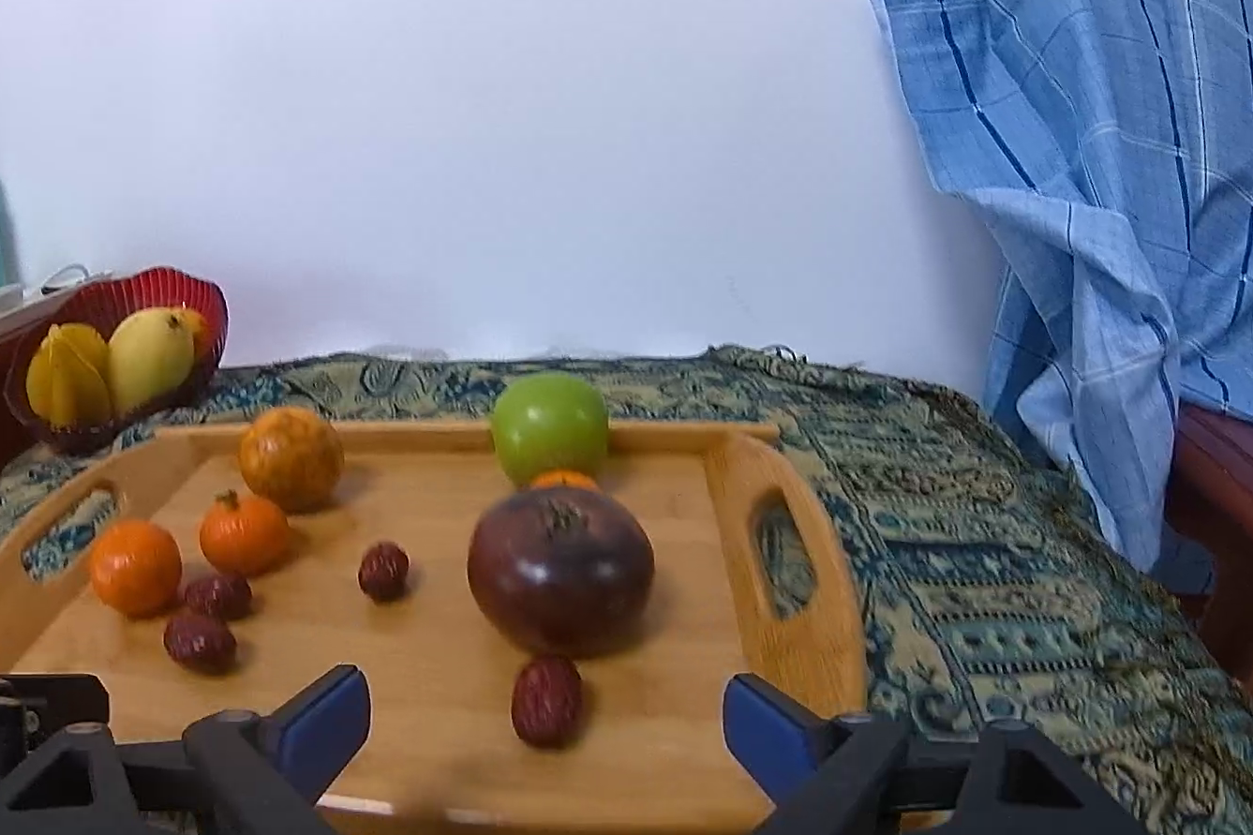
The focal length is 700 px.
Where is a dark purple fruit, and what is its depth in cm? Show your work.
Pixel: (559, 560)
Edge pixels: (468, 563), (653, 579)
Span in the image = √((653 − 468)² + (579 − 563)²) = 186 px
Actual span ≈ 6.4 cm
Distance = focal length × actual span / span in the image = 700 × 6.4 / 186 = 24.1 cm
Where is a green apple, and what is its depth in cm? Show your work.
Pixel: (548, 421)
Edge pixels: (493, 434), (607, 418)
Span in the image = √((607 − 493)² + (434 − 418)²) = 115 px
Actual span ≈ 5.4 cm
Distance = focal length × actual span / span in the image = 700 × 5.4 / 115 = 32.9 cm
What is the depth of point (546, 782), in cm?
19.5
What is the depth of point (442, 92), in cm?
58.8
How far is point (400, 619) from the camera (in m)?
0.26
